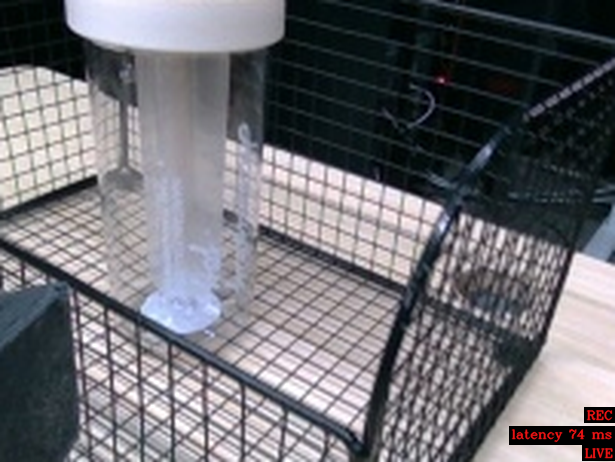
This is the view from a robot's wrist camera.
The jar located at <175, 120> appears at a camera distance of ten inches.
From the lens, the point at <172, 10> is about nine inches away.
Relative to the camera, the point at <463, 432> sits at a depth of ten inches.
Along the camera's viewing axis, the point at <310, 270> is sixteen inches out.
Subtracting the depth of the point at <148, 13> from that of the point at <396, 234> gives nine inches.
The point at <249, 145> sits eleven inches from the camera.
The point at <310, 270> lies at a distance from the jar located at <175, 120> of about six inches.
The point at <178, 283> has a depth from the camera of twelve inches.
